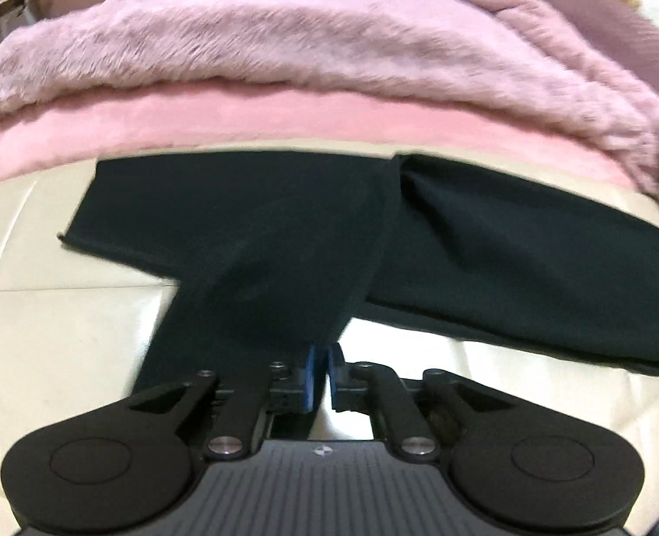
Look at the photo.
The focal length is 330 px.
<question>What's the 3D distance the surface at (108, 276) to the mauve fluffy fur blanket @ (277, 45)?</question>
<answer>29.0 cm</answer>
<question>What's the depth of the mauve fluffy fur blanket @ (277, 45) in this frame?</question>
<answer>29.7 cm</answer>
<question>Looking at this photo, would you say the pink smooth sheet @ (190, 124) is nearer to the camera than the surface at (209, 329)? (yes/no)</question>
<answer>no</answer>
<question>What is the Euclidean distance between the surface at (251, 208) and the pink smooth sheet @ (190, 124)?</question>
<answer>15.5 cm</answer>
